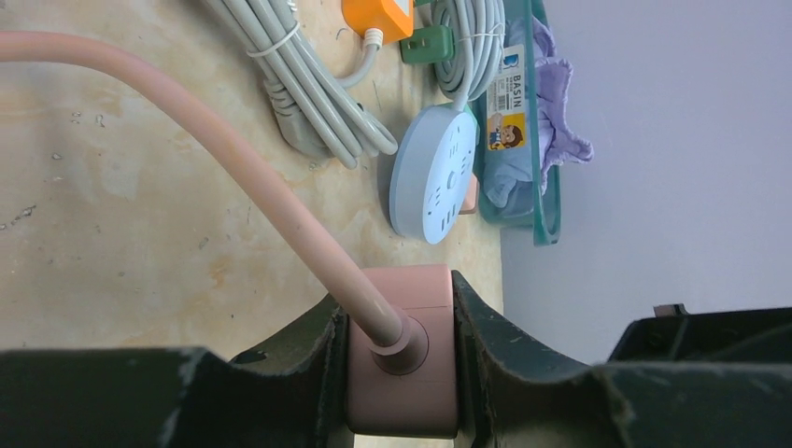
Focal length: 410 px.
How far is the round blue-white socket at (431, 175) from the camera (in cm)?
30.9
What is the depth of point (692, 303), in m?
0.606
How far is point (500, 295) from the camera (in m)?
0.628
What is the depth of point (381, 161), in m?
0.312
